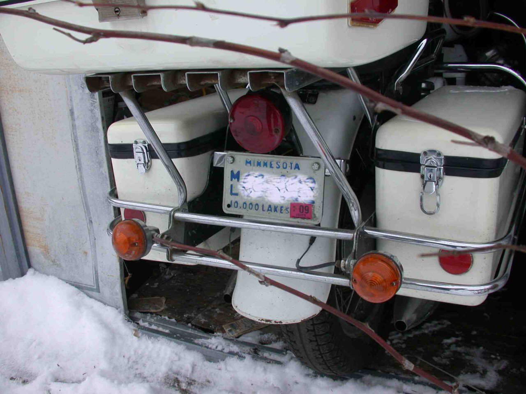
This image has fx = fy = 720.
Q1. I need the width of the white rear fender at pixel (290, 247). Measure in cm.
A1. Roughly 14.8 centimeters

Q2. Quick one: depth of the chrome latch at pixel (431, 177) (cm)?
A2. Roughly 116.4 centimeters

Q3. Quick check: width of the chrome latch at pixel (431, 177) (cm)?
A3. Roughly 3.7 centimeters

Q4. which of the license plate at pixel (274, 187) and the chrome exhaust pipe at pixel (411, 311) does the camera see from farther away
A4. The chrome exhaust pipe

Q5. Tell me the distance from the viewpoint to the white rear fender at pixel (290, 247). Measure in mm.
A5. Roughly 1353 millimeters

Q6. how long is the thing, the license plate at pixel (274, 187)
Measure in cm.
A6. Roughly 17.7 centimeters

